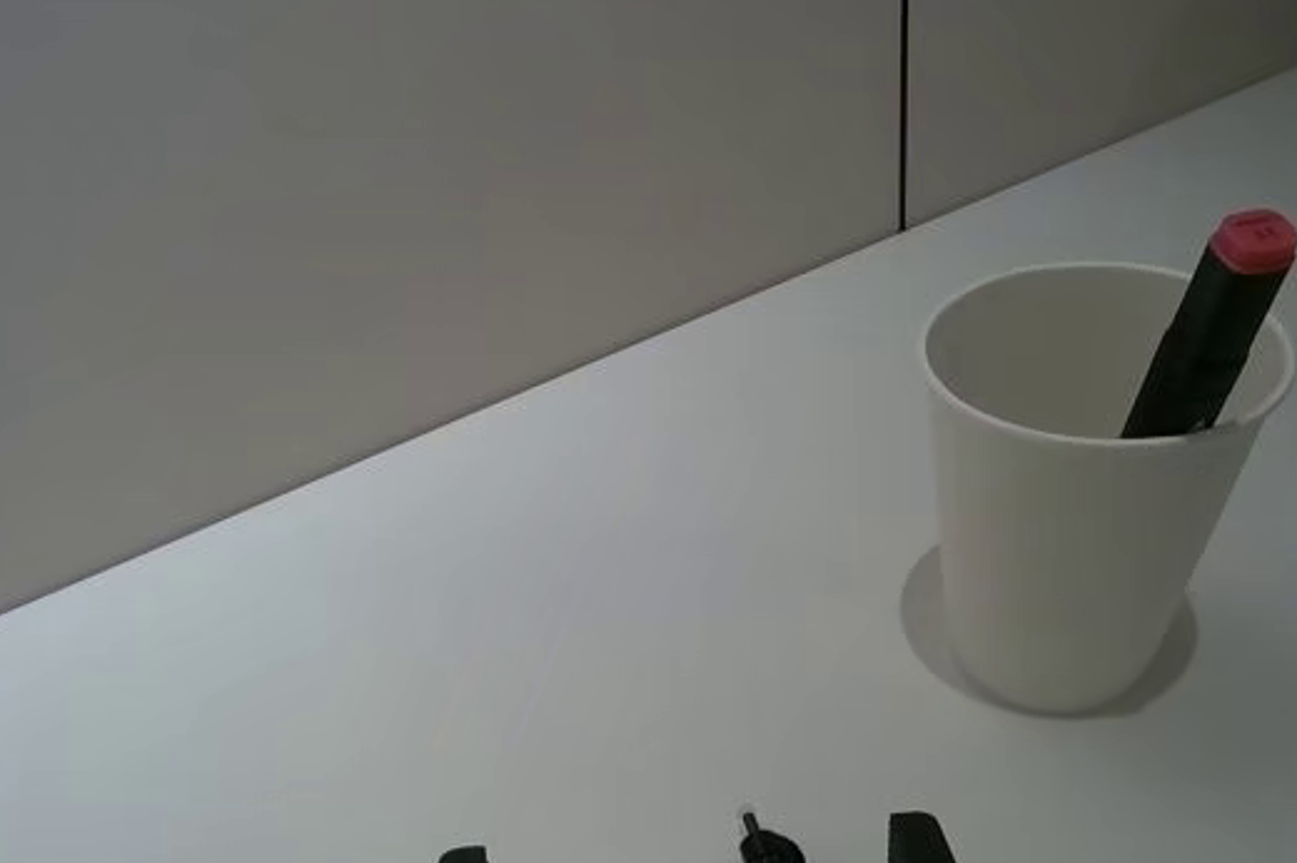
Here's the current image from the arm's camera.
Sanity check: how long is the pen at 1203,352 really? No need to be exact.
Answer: 0.05 m.
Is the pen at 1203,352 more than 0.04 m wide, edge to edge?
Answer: No.
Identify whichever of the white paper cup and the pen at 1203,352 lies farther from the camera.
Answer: The white paper cup.
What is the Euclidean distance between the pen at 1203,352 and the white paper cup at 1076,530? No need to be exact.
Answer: 0.05 m.
